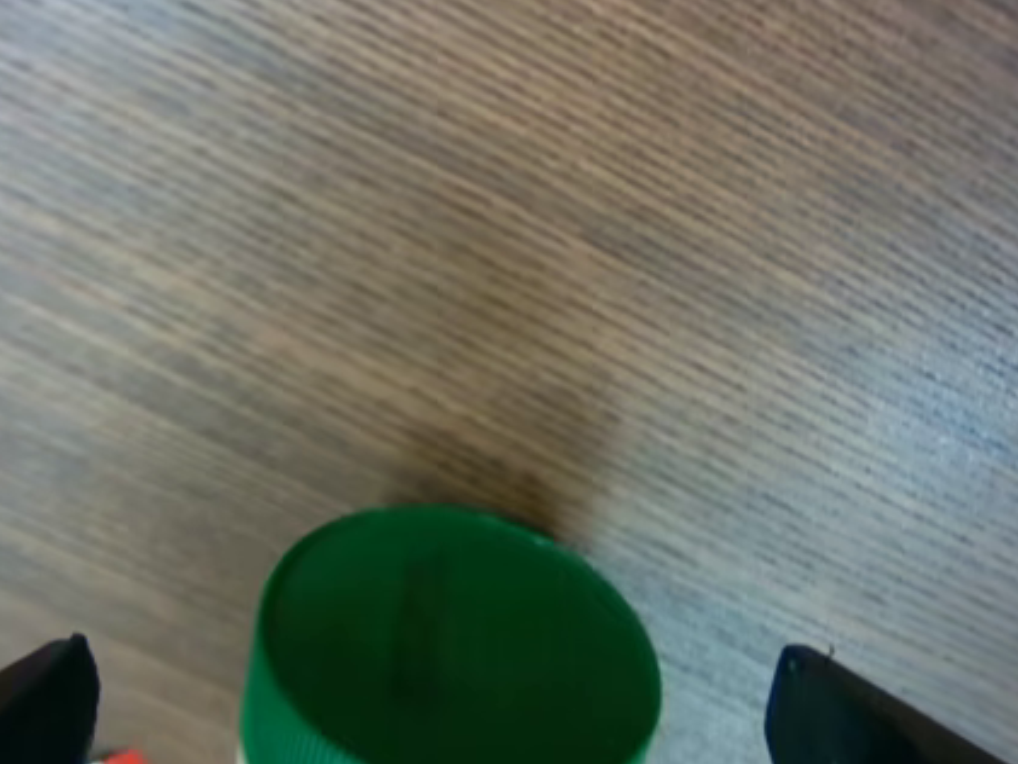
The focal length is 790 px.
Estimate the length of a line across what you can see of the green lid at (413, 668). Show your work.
True size ≈ 6.4 cm
Endpoints: (252, 668), (656, 668)
Size in pixels = 656 − 252 = 404 px
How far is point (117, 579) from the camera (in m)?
0.177
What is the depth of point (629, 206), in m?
0.129
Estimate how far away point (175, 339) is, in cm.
15.0
